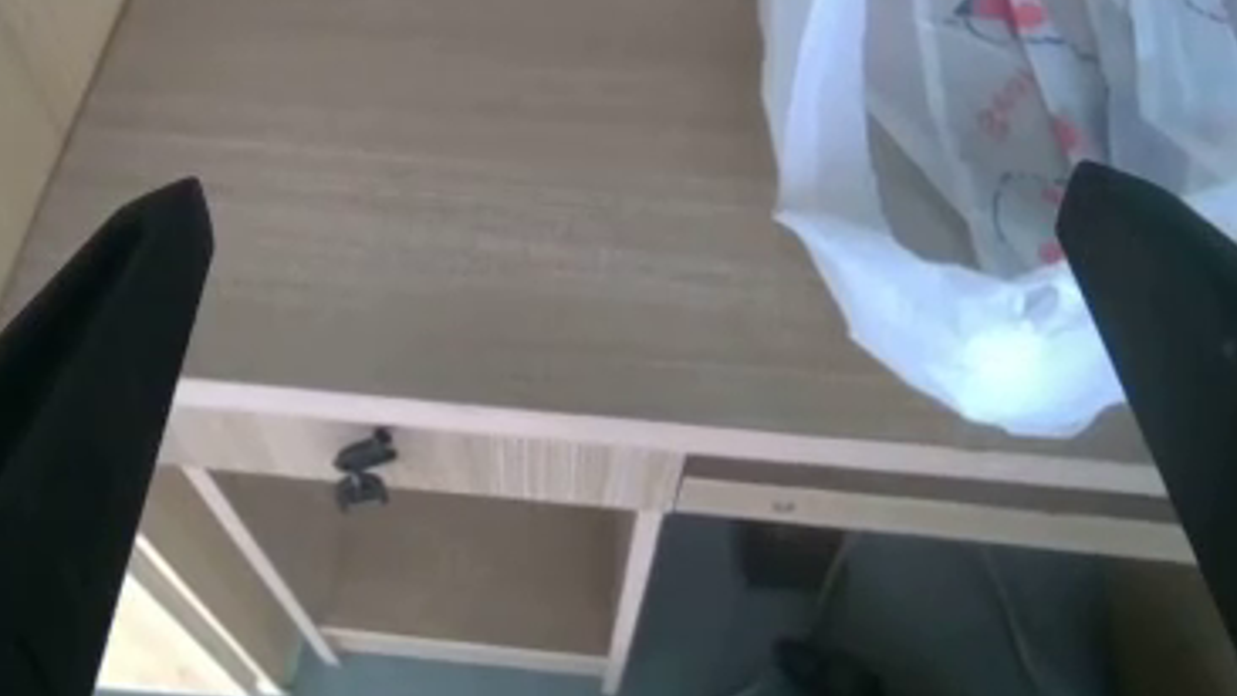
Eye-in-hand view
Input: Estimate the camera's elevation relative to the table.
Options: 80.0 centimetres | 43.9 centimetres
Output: 43.9 centimetres
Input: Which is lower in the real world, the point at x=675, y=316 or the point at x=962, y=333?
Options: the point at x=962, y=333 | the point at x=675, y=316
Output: the point at x=675, y=316
